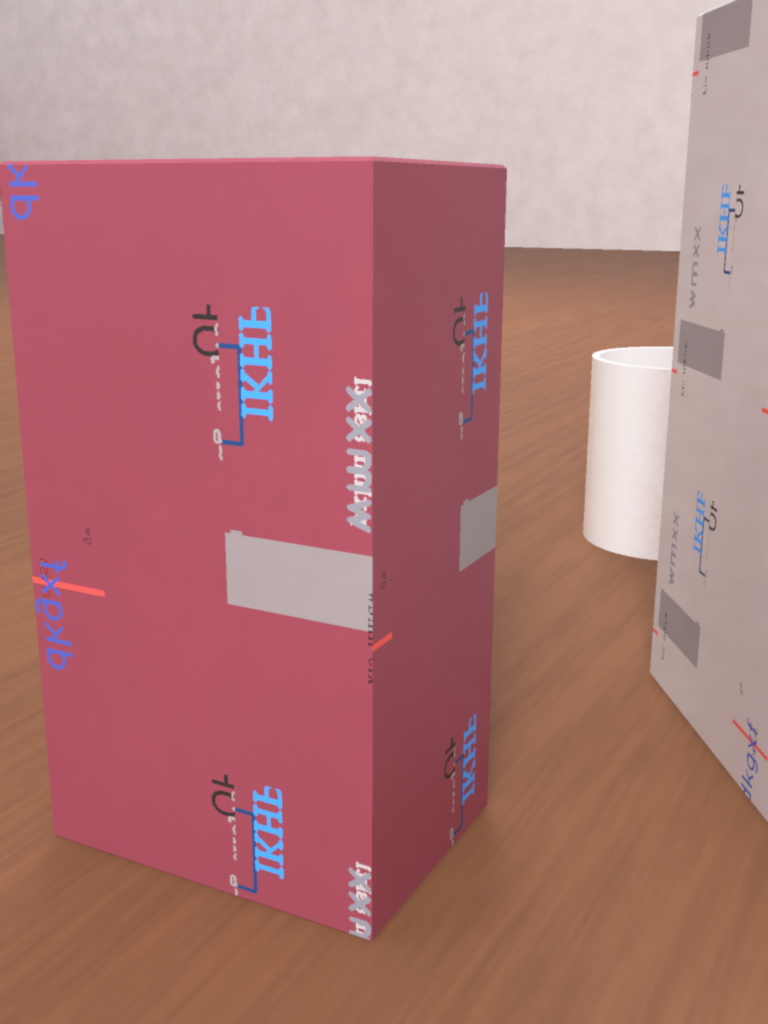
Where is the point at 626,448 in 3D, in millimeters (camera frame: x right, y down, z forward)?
(108, -28, 509)

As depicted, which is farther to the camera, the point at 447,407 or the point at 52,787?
the point at 52,787

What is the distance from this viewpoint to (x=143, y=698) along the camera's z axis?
0.264 meters

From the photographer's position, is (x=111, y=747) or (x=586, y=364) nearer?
(x=111, y=747)

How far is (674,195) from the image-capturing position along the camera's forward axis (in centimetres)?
333.8

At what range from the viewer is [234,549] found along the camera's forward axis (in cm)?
24.2

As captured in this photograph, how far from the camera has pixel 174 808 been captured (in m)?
0.268

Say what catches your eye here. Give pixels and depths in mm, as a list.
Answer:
- box (263, 511): 236 mm

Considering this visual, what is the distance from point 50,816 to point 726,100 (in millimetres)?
267

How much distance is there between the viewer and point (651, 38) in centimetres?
326.5

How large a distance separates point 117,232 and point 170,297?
0.018 metres

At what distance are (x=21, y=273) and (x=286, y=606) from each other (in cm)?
9.4

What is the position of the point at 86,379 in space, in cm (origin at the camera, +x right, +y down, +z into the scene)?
(-6.5, -2.9, 24.9)

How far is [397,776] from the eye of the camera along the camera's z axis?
25.0 centimetres

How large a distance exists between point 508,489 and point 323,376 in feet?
1.387

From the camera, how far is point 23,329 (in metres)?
0.254

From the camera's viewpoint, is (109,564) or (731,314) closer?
(109,564)

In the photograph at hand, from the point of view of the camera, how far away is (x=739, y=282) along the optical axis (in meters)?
0.308
